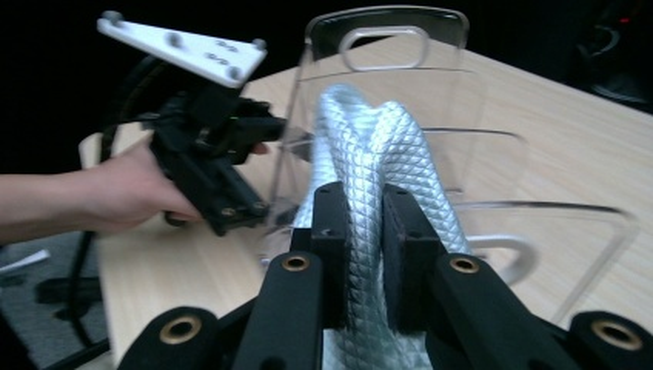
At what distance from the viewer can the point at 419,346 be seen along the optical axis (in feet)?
0.26

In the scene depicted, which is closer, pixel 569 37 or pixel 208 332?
pixel 208 332

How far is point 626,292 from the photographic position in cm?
24.5

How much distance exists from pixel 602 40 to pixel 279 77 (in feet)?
5.64

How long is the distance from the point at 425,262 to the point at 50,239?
58.52 inches

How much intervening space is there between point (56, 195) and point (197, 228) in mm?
113

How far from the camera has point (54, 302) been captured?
0.97 m

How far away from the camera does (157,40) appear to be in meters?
0.17

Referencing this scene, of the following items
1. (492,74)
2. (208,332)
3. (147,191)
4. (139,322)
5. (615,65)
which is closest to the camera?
(208,332)

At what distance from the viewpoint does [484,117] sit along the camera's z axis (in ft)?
1.40

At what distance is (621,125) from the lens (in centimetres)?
39.4

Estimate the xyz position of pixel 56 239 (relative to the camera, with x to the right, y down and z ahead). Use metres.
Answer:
(-0.946, 0.192, 1.164)

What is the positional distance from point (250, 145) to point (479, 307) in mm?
232

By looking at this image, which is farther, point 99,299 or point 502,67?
point 99,299

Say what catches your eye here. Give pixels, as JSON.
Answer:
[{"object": "cloth", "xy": [381, 145]}]

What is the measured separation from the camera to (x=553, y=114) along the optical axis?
42.1cm

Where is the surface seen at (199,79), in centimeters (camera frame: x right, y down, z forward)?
(-7.6, -6.3, 20.0)

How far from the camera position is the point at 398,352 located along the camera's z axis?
0.08 meters
